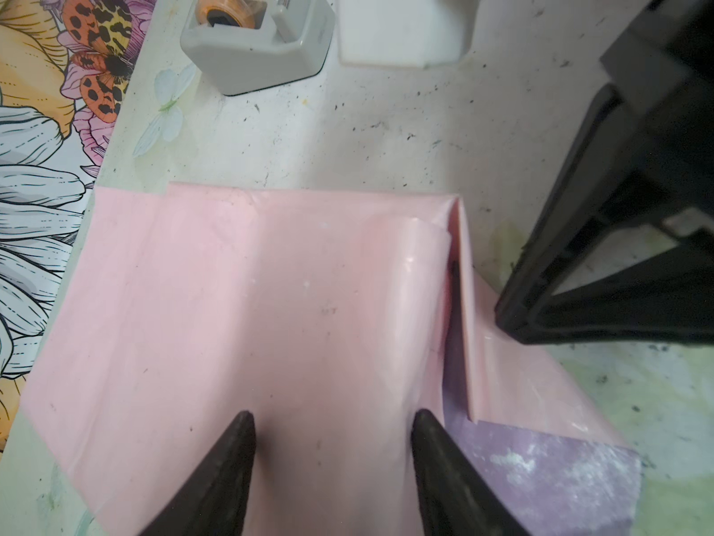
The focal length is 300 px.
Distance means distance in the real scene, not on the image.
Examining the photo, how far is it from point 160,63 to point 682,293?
0.473 m

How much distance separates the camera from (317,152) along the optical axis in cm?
20.7

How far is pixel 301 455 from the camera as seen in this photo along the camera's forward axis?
0.085m

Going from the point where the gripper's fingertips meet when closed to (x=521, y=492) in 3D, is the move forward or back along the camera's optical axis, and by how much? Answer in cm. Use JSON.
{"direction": "forward", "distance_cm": 3.1}

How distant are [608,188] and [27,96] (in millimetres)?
526

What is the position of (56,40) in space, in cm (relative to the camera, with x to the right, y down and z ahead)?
(-36.3, -25.7, 32.7)

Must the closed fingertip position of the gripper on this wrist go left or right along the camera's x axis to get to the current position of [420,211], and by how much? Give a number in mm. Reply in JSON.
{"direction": "right", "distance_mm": 25}

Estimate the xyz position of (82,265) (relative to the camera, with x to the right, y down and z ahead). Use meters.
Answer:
(-0.161, -0.001, 0.164)

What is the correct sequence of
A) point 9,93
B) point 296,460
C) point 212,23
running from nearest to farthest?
point 296,460
point 212,23
point 9,93

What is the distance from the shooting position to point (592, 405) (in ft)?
0.404

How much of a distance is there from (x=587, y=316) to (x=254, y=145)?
0.233m

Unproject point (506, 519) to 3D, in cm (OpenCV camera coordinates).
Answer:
(2.8, 4.5, 6.1)

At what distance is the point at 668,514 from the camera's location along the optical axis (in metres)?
0.111

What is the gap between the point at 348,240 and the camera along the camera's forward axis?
91 mm

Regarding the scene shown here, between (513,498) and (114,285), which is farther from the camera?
(114,285)

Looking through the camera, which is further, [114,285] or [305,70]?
[305,70]

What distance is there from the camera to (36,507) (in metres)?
0.264

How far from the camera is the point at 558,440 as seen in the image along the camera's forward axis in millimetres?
125

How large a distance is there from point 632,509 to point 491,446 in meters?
0.044

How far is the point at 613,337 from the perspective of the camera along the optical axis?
0.332 feet

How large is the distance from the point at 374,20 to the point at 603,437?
0.150 metres

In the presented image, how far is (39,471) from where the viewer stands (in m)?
0.275

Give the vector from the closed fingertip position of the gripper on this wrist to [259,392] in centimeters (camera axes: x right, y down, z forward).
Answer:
(-2.4, -1.0, 0.1)

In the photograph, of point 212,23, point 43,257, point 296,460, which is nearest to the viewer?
point 296,460

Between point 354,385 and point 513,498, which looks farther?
point 513,498

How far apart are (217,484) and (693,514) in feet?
0.488

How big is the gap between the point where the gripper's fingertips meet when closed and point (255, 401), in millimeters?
26
